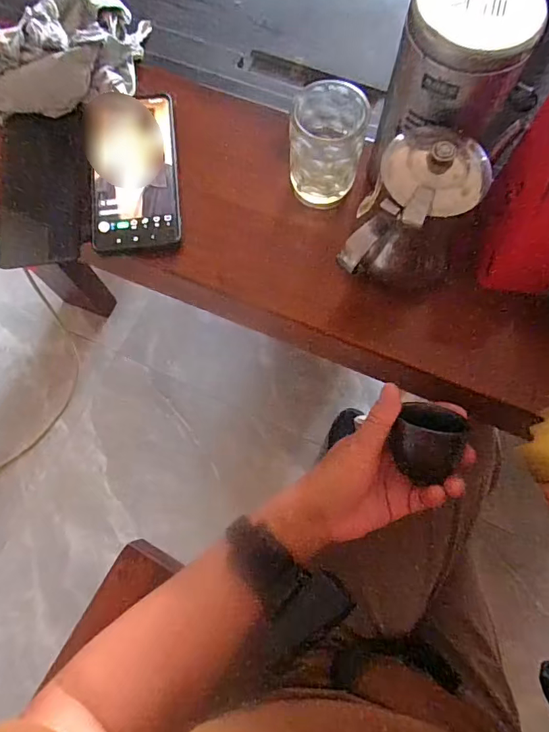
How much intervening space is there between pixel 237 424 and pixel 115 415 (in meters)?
0.277

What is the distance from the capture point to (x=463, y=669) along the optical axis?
40.9 cm

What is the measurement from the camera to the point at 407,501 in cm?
35.3

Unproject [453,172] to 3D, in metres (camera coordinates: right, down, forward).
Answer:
(0.117, -0.126, 0.298)

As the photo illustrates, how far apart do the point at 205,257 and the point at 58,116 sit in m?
0.201

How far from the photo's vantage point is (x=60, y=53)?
389mm

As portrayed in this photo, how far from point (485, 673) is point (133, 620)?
1.055 ft

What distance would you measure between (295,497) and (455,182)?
0.244m

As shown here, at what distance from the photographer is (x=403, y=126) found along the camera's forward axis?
0.339 metres

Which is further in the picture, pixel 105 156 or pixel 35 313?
pixel 35 313

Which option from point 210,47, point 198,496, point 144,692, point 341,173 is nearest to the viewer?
point 144,692

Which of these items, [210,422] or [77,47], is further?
[210,422]

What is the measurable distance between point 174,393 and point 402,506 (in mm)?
784

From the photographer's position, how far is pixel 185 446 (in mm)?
1041

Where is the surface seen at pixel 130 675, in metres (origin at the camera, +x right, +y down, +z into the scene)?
(-0.094, 0.201, 0.297)

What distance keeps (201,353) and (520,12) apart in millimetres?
878

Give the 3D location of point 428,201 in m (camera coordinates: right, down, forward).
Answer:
(0.098, -0.105, 0.292)

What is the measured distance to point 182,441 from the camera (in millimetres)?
1042

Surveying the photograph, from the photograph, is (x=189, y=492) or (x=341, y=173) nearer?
(x=341, y=173)

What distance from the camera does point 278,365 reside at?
1052mm

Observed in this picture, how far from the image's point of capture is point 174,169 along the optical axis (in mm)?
409

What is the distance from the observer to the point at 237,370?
3.505ft

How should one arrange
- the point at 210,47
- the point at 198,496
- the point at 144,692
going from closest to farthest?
the point at 144,692
the point at 210,47
the point at 198,496
